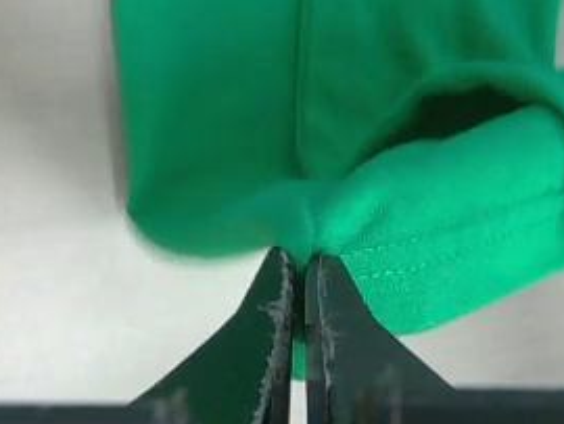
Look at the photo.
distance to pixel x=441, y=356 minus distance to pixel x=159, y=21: 3 inches.
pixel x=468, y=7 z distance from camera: 12 inches.
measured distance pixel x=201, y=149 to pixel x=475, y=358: 6 inches.
